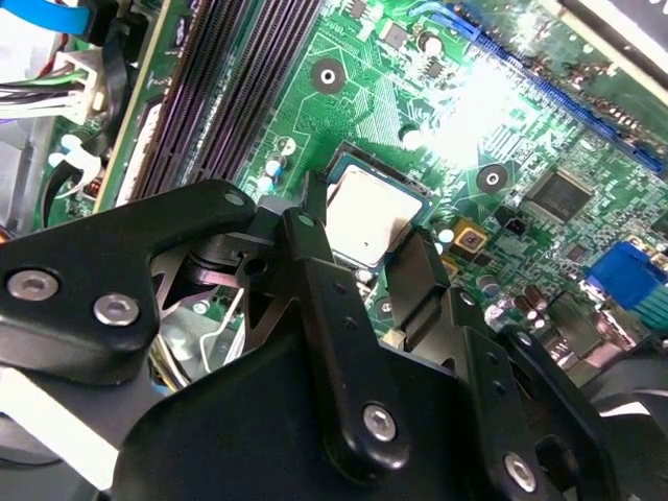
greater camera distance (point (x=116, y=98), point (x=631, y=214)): Point (x=631, y=214)
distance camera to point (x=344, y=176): 14.2 centimeters
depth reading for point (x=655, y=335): 13.4 centimeters
